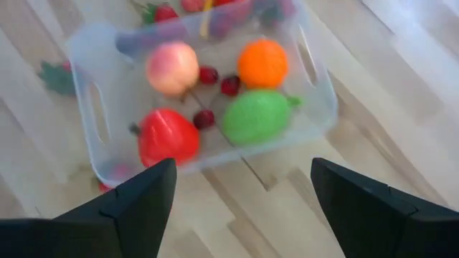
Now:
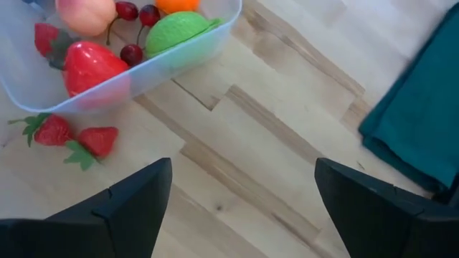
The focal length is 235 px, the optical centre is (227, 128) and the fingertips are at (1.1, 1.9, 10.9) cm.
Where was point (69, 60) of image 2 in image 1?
[147, 127]
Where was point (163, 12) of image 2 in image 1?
[245, 84]
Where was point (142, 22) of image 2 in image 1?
[221, 90]
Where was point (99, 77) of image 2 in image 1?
[171, 147]
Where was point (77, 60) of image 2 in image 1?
[154, 128]
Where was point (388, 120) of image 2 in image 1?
out of view
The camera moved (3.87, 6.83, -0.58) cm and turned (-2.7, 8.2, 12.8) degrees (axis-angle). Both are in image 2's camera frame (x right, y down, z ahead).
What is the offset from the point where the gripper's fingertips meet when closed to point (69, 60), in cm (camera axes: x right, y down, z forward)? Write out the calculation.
Match in image 1: (147, 127)
Lens distortion: small
Without the rotation = (147, 127) rotated by (2.7, -8.2, -12.8) degrees = (108, 138)
Disparity in y = 138 - 60 = 78 px
Pixels from centre = 138 - 128 = 10 px
Depth = (focal length * move down - pixels from centre * move ahead) / disparity = (235 * 6.83 - 10 * (-0.58)) / 78 = (1605.05 - (-5.8)) / 78 = 1610.85 / 78 = 20.7 cm
Right of the camera ≈ -14.1 cm
Down from the camera ≈ -6.1 cm
From the fingertips = (right, down, depth) - fingertips = (-14.1, -6.1, 20.7) - (1.1, 1.9, 10.9) = (-15.2, -8.0, 9.8) cm
Between the fingers? no
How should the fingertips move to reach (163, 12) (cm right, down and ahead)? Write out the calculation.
Match in image 1: (245, 84)
Lens distortion: small
Without the rotation = (245, 84) rotated by (2.7, -8.2, -12.8) degrees = (200, 73)
Disparity in y = 73 - 12 = 61 px
Pixels from centre = 73 - 128 = -55 px
Depth = (focal length * move down - pixels from centre * move ahead) / disparity = (235 * 6.83 - (-55) * (-0.58)) / 61 = (1605.05 - 31.9) / 61 = 1573.15 / 61 = 25.8 cm
Right of the camera = (x - centre x) * depth / focal length = (163 - 227) * 25.8 / 235 = -7.0 cm
Down from the camera = (y - centre y) * depth / focal length = (12 - 128) * 25.8 / 235 = -12.7 cm
From the fingertips = (right, down, depth) - fingertips = (-7.0, -12.7, 25.8) - (1.1, 1.9, 10.9) = (-8.1, -14.6, 14.9) cm
Between the fingers? no
